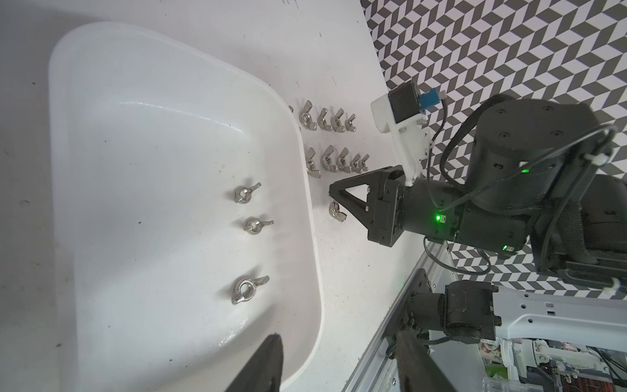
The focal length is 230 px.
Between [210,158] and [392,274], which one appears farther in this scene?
[392,274]

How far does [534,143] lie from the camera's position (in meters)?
0.14

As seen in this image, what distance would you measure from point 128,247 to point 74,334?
0.08 m

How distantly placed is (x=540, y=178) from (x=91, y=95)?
326 millimetres

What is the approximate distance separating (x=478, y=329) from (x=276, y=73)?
1.471 feet

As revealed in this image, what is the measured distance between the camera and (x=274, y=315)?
235mm

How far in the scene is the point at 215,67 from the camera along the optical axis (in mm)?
189

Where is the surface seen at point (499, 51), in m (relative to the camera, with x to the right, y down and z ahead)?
(0.385, -0.280, 0.467)

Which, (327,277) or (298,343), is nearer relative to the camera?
(298,343)

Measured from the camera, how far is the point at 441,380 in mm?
62

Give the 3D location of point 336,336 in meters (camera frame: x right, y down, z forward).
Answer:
(0.031, 0.175, 0.300)

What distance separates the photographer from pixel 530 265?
20.54 inches

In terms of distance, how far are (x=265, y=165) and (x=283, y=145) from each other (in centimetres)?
3.4

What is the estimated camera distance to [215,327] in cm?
20.0

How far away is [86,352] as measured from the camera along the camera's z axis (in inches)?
5.86

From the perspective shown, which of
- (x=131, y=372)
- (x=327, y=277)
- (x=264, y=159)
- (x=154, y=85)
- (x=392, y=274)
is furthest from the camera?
(x=392, y=274)

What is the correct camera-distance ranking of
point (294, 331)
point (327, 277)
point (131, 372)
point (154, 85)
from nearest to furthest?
point (131, 372)
point (154, 85)
point (294, 331)
point (327, 277)

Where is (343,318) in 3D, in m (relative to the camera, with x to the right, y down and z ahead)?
(0.042, 0.161, 0.315)

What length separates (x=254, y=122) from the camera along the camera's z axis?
0.812 ft

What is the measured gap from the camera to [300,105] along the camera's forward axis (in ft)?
1.10

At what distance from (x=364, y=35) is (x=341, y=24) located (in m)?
0.08

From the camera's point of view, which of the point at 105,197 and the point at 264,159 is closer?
the point at 105,197

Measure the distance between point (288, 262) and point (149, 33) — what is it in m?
0.20
